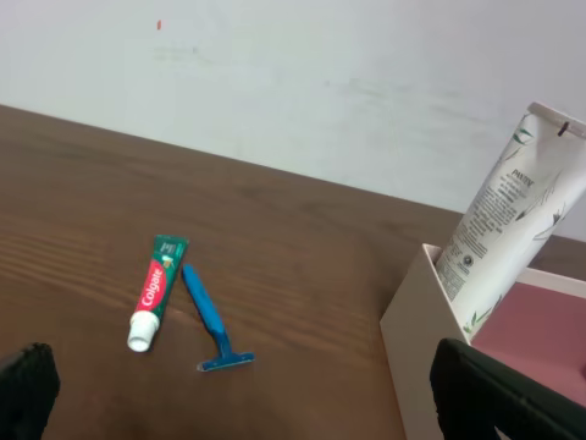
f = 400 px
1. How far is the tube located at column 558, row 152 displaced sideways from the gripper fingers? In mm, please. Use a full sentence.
Taken left-right from the claw, the tube located at column 558, row 152 is located 185 mm to the right.
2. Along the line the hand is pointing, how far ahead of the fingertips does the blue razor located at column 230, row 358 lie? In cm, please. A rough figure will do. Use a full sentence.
Along where the gripper points, the separation between its tips and the blue razor located at column 230, row 358 is 15 cm.
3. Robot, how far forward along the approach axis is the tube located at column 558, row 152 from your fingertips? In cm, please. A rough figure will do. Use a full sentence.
Depth-wise, along the approach, the tube located at column 558, row 152 lies in front of the fingers by 15 cm.
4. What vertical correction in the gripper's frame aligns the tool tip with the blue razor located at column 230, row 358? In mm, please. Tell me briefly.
Move 148 mm down.
